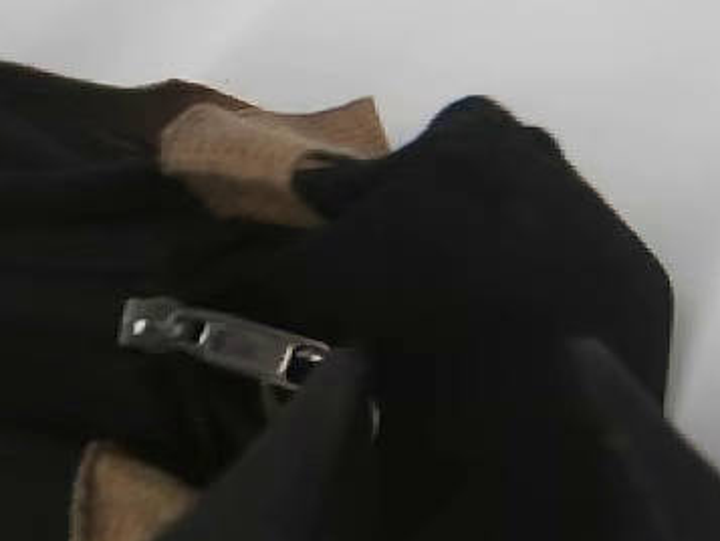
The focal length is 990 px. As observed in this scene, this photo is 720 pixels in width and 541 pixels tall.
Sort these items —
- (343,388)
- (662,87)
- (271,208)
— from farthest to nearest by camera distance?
1. (662,87)
2. (271,208)
3. (343,388)

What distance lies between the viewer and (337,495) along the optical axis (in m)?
0.099

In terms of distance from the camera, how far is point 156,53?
1.339ft

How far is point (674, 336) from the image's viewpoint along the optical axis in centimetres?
31.2

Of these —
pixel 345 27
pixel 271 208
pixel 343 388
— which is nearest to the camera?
pixel 343 388

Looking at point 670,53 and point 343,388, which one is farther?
point 670,53

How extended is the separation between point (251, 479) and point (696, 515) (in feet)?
0.126

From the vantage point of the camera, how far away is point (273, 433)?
0.323ft

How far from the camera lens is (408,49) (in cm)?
37.3

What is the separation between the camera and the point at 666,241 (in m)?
0.322

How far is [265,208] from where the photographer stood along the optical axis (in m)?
0.170

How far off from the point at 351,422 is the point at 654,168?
0.252m

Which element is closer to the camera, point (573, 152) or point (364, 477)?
point (364, 477)

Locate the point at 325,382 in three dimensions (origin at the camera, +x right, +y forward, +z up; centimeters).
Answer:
(-0.4, 10.8, -1.2)

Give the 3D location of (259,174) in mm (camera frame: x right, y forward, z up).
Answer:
(-17, 169, 16)

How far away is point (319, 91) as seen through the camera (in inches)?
14.93

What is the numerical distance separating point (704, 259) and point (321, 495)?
0.837 ft

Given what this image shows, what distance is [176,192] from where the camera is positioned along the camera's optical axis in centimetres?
17.5

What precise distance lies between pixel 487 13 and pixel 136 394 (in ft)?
0.803

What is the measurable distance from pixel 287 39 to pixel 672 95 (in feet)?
0.497

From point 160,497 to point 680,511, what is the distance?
0.101 meters

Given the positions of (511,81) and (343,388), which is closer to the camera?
(343,388)

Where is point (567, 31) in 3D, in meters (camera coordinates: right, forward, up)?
(0.076, 0.355, 0.088)
